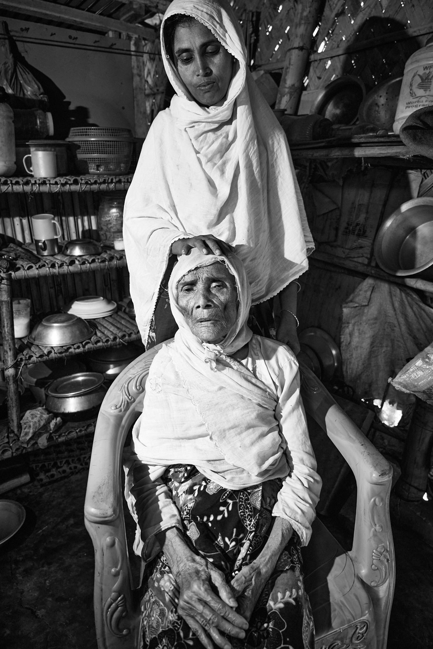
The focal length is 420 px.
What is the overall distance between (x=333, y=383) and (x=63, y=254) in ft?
7.38

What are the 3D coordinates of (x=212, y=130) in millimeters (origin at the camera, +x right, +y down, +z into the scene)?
(-18, -823, 1771)

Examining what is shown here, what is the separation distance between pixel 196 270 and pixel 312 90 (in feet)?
8.36

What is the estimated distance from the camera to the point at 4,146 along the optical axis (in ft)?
8.02

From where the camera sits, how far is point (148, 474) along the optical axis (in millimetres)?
1507

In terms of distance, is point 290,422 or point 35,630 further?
point 35,630

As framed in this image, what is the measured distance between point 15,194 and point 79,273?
29.2 inches

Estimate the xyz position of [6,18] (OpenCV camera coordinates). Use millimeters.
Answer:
(-1397, -2035, 2777)

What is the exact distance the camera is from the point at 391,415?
288cm

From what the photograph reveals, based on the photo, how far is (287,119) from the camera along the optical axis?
2.86 metres

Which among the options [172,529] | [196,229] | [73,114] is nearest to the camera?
[172,529]

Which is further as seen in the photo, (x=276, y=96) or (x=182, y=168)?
(x=276, y=96)

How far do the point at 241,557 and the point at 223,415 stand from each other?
1.43 feet

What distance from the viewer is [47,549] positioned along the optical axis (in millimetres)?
2361

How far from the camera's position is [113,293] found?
146 inches

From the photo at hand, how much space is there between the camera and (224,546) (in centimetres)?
132

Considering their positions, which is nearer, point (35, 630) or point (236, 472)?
point (236, 472)

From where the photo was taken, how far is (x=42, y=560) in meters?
2.29

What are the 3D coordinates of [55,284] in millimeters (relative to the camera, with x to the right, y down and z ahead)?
(-1288, -320, 3350)

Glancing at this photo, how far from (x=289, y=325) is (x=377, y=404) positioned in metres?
1.52

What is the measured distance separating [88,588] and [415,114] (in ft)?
9.01

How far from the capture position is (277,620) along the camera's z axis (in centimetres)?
118

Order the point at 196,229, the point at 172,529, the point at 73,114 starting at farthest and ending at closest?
1. the point at 73,114
2. the point at 196,229
3. the point at 172,529
